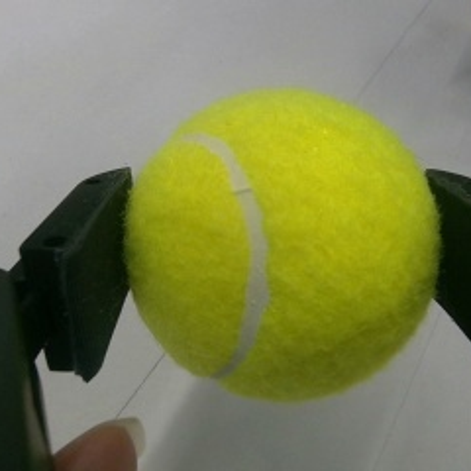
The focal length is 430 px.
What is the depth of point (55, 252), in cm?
7.3
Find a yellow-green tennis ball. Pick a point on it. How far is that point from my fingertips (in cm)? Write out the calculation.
Where the fingertips would meet: at (268, 217), depth ≈ 10.8 cm
Yellow-green tennis ball: at (281, 236), depth ≈ 8.1 cm
Forward = object depth - fingertip depth = 8.1 - 10.8 = -2.7 cm
Right of the fingertips ≈ 0.1 cm
Down from the fingertips ≈ 0.5 cm
Straight-line distance = √(forward² + right² + down²) = √((-2.7)² + 0.1² + 0.5²) = 2.7 cm
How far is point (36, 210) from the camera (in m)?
0.199
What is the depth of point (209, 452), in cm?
15.7
